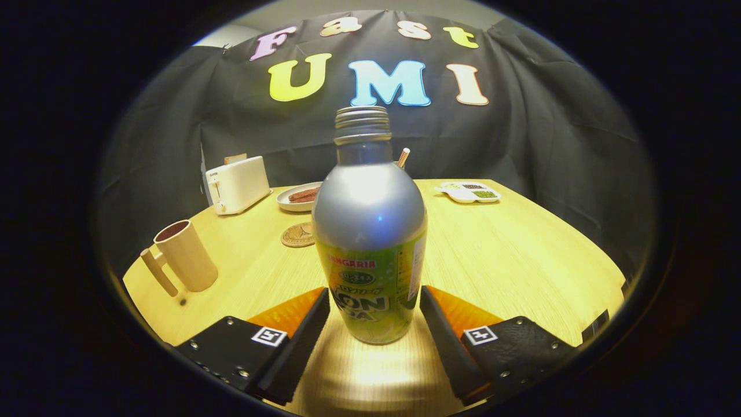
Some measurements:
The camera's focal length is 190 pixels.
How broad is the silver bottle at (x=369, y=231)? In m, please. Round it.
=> 0.06 meters
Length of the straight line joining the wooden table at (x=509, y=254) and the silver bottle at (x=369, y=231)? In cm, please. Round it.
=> 27 centimeters
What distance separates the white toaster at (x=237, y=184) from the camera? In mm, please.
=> 462 millimeters
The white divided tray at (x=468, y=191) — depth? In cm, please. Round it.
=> 47 centimeters
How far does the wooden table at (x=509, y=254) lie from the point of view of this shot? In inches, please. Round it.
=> 9 inches
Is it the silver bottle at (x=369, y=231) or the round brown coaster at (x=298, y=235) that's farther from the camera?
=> the round brown coaster
